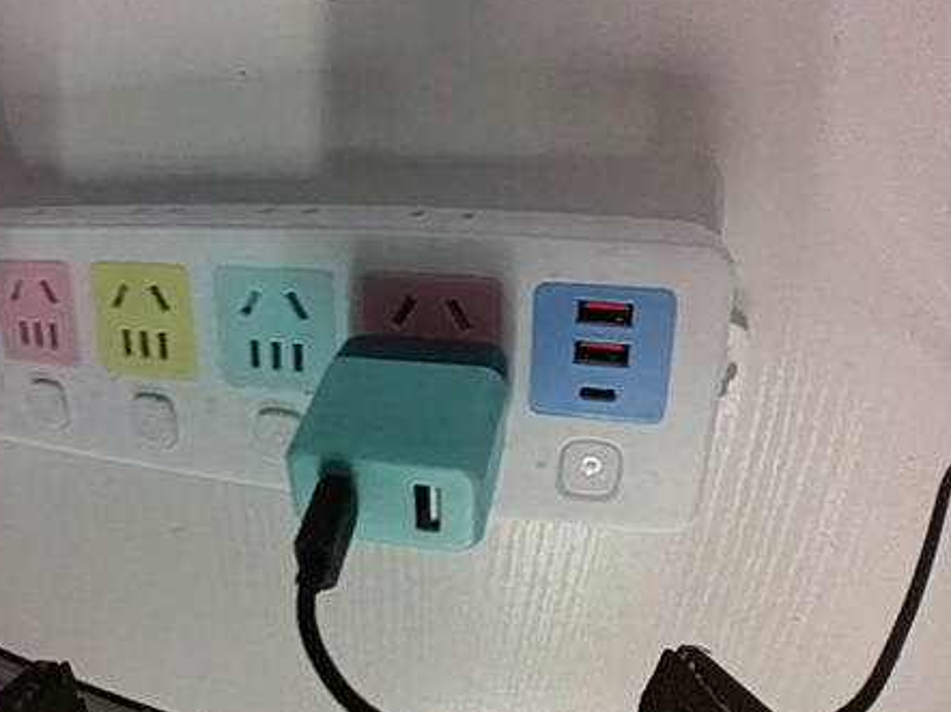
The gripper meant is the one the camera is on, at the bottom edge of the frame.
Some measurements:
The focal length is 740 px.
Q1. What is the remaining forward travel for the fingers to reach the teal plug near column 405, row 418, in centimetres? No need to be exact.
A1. about 6 cm

